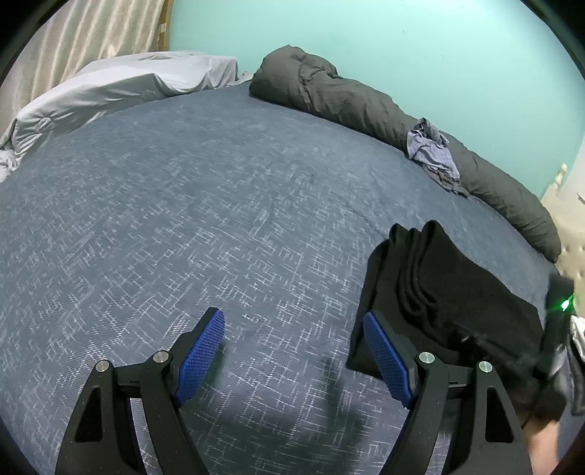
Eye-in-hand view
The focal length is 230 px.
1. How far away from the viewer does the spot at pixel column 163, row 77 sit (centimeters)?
46.7 centimetres.
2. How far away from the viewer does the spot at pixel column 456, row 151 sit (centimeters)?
67.1 centimetres.
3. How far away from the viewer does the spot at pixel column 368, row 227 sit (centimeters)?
30.1 centimetres.
